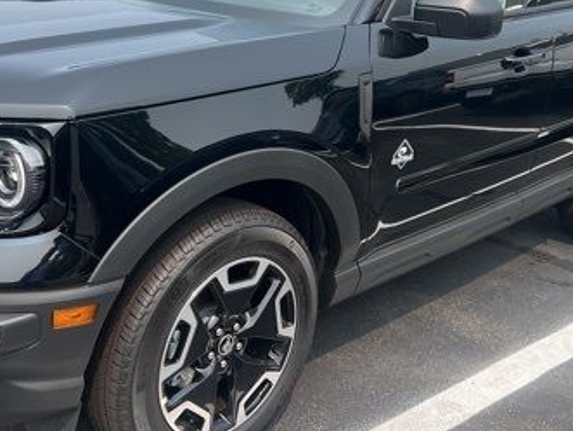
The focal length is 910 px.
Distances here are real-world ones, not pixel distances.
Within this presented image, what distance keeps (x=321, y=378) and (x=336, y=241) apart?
0.65 metres

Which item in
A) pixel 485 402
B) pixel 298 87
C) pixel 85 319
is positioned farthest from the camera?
pixel 485 402

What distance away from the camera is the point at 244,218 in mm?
2617

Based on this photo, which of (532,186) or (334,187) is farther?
(532,186)

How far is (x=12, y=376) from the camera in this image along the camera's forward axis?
225 cm

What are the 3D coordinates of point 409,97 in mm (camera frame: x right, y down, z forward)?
(414, -398, 3077)

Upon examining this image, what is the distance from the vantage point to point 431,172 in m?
3.31

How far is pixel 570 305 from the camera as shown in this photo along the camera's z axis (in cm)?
427

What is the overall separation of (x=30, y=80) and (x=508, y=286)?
2.86 meters

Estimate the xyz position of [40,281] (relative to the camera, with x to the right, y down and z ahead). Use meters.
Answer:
(-0.60, 0.16, 2.19)

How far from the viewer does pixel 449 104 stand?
10.7ft

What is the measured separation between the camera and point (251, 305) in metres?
2.81

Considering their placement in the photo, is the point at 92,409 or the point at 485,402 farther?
the point at 485,402

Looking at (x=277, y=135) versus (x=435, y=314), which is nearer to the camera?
(x=277, y=135)

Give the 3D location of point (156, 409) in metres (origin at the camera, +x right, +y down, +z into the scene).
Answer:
(-0.37, 0.54, 2.58)

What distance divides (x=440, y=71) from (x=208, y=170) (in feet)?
3.71

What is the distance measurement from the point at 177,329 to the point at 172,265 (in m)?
0.25

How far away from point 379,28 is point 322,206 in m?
0.62

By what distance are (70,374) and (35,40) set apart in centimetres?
92

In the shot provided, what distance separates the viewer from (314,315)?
303 centimetres

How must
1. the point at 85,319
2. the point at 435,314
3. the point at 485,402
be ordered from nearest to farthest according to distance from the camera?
the point at 85,319 → the point at 485,402 → the point at 435,314

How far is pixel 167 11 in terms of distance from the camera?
300cm

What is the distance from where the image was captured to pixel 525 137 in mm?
3827
